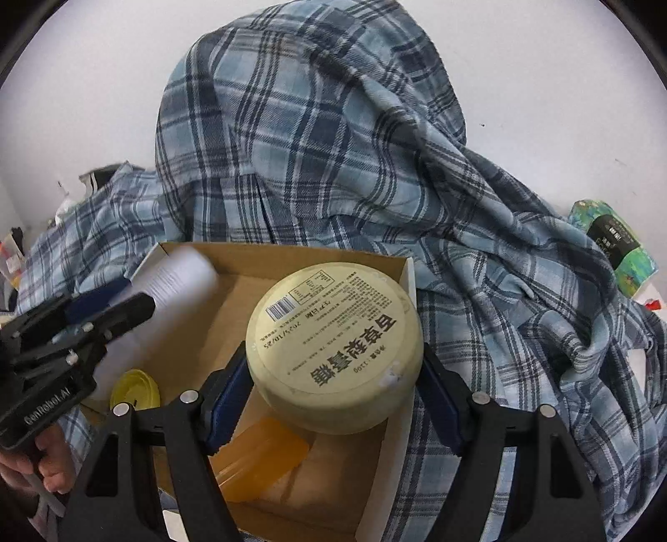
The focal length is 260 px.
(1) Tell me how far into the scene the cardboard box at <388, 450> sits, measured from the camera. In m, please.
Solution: approximately 0.108 metres
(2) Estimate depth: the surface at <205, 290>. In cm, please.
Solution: approximately 20.9 centimetres
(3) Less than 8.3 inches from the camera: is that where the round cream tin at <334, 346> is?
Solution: yes
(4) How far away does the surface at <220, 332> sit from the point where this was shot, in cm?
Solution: approximately 19.3 centimetres
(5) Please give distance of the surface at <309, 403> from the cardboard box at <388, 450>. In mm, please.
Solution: approximately 66 millimetres
